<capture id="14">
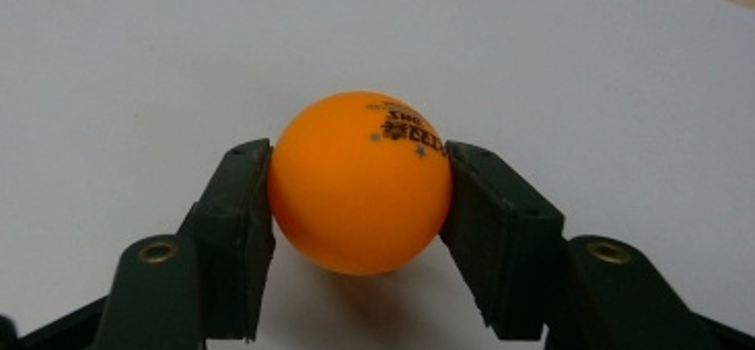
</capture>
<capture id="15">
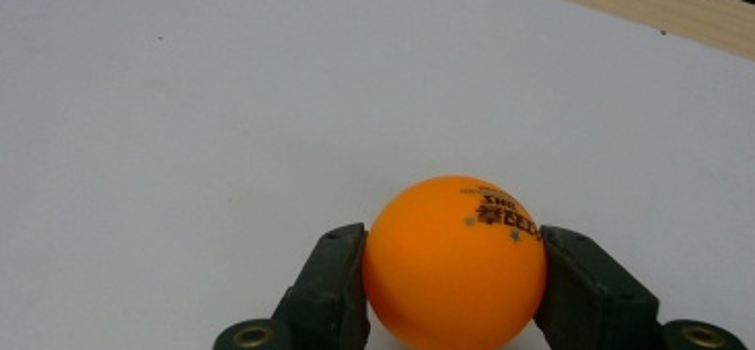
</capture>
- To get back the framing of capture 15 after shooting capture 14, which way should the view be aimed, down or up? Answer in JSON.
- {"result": "up"}
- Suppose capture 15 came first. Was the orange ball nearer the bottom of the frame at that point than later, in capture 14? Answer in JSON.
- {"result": "yes"}
